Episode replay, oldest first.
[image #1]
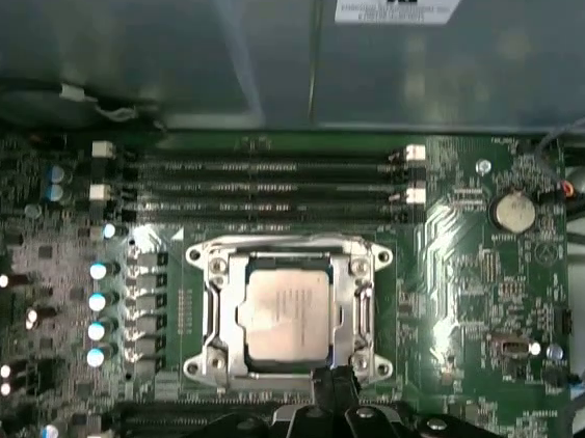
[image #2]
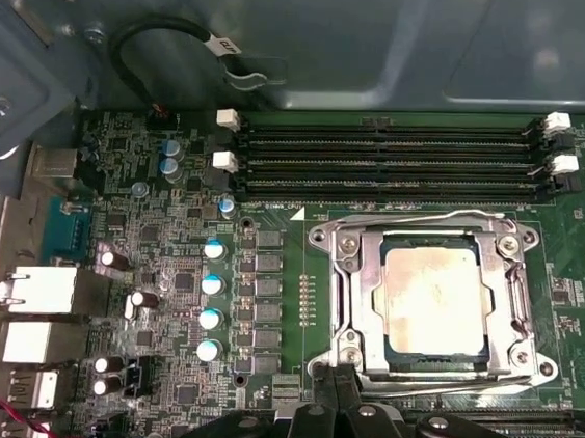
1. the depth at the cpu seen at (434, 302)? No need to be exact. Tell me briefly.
About 0.17 m from the camera.
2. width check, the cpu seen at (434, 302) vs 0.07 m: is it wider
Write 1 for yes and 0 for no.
0
